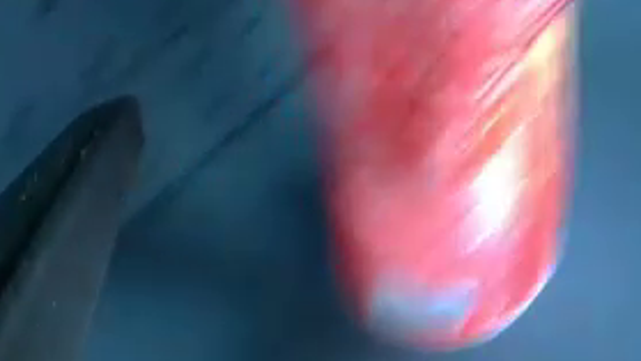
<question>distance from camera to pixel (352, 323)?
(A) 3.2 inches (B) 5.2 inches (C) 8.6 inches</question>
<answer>C</answer>
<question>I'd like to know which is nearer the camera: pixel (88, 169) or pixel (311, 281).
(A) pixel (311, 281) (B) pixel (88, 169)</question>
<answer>B</answer>
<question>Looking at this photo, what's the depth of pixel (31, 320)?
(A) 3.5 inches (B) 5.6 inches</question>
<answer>A</answer>
